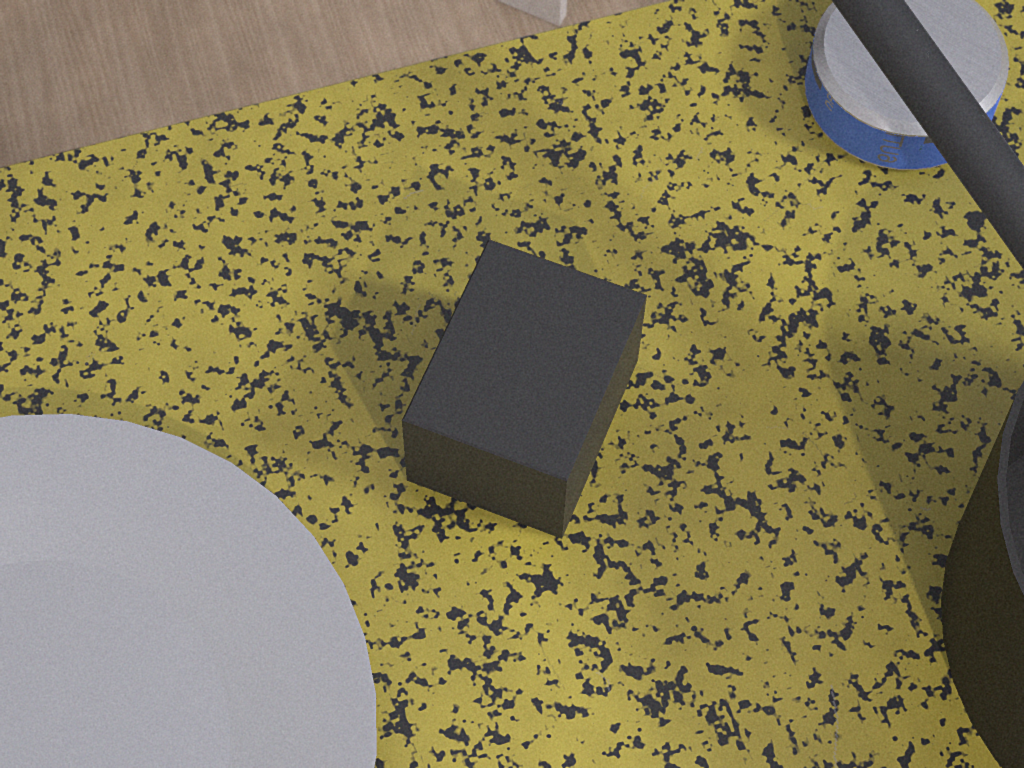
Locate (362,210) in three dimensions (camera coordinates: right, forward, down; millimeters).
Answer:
(-65, 894, -75)

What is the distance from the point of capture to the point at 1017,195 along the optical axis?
755 mm

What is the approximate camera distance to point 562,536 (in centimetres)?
82.2

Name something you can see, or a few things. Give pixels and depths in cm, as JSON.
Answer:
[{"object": "box", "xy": [523, 387], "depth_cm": 79.1}]

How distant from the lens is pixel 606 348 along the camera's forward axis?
2.623 feet

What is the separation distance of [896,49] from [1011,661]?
23.0 centimetres

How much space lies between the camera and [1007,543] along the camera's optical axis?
701 millimetres

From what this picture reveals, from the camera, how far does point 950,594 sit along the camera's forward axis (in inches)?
31.26

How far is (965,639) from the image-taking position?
0.772 meters

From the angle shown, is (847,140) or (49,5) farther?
(49,5)

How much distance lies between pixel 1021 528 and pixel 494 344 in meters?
0.224

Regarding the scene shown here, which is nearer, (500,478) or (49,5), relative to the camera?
(500,478)

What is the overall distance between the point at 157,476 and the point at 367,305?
119mm

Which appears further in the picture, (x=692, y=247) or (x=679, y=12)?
(x=679, y=12)

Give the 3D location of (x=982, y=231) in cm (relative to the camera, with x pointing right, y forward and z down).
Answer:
(20.4, 89.2, -6.6)

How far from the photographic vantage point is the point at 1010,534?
27.66 inches

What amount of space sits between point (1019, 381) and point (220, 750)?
14.16 inches

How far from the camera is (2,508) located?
0.817 m
